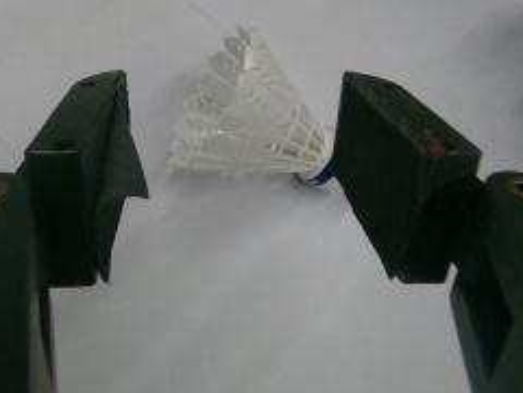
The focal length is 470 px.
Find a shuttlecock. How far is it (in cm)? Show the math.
Position in the image: (249, 127)
Endpoints: (254, 169), (272, 55)
Apparent size = √((272 - 254)² + (169 - 55)²) = 115 px
Real size ≈ 4.4 cm
Depth = focal length · real size / apparent size = 470 · 4.4 / 115 = 18.0 cm
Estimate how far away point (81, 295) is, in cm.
17.1
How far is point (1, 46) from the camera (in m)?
0.213
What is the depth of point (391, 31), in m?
0.273
